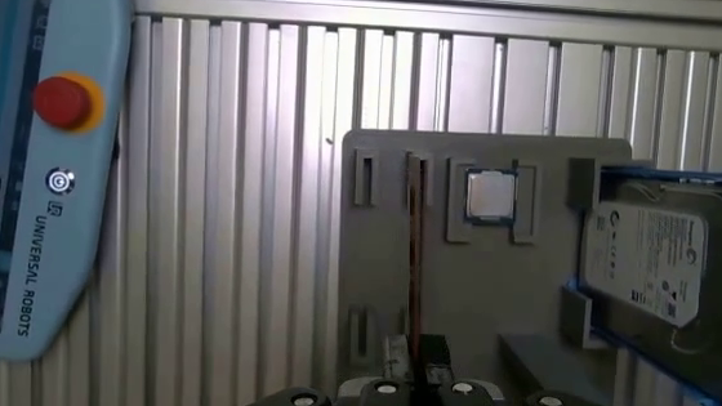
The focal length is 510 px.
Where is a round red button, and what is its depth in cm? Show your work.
Location: (63, 105)
Endpoints: (51, 123), (73, 80)
Span in pixels = √((73 - 51)² + (123 - 80)²) = 48 px
Real span ≈ 2.9 cm
Distance = focal length · real span / span in pixels = 510 · 2.9 / 48 = 30.8 cm
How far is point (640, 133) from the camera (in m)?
0.365
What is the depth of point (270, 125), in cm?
35.2
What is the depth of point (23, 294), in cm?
32.0
